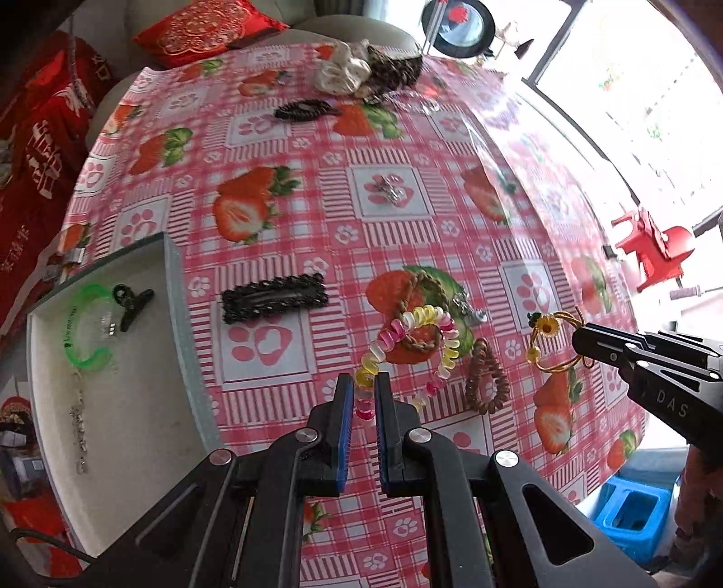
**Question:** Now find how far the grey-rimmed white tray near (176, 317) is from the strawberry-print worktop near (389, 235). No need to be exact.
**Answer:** roughly 181mm

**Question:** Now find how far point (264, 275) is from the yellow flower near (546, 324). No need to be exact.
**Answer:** roughly 215mm

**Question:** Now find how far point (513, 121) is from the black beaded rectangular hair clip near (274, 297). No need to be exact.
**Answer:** roughly 478mm

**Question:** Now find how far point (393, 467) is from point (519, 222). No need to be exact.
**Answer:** roughly 296mm

